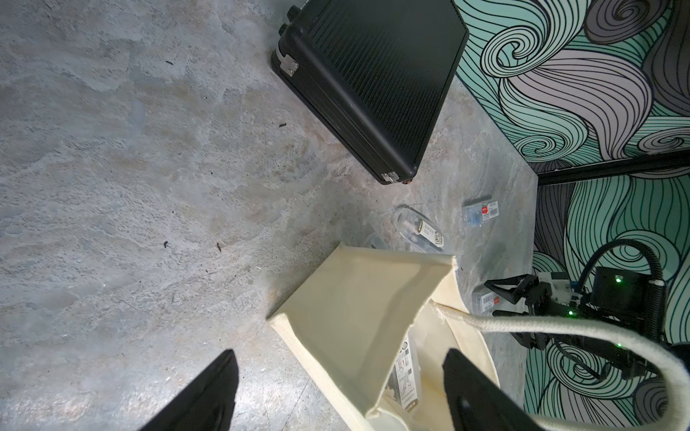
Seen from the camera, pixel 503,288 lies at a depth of 49cm.
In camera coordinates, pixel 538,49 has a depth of 47cm.
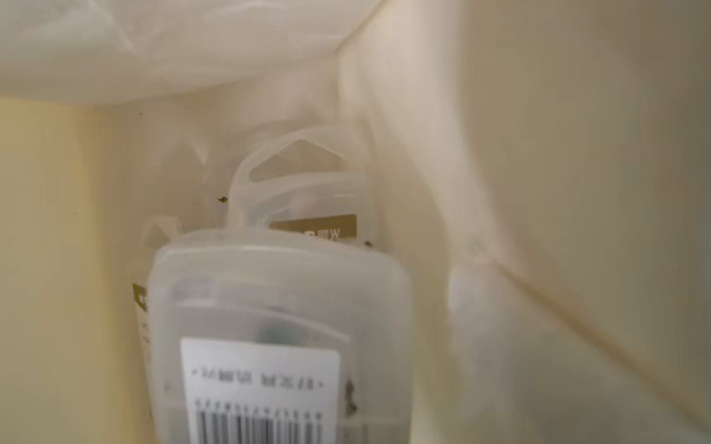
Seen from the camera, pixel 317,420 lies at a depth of 7cm.
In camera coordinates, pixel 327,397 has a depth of 7cm.
